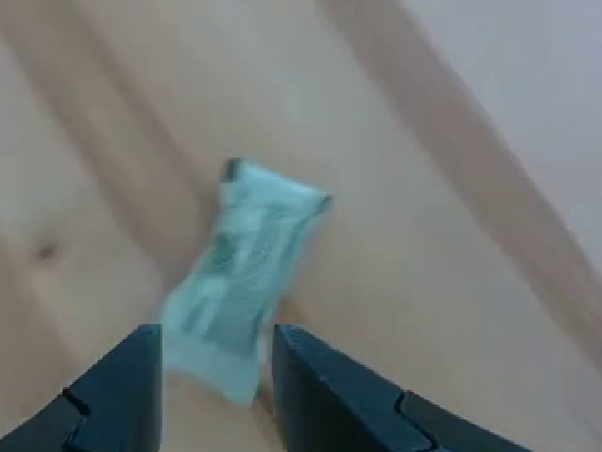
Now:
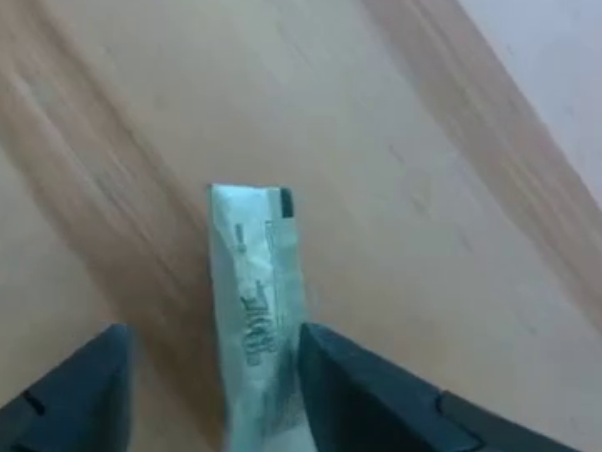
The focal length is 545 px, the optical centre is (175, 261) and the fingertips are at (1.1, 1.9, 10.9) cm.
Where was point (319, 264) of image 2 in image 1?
[326, 247]
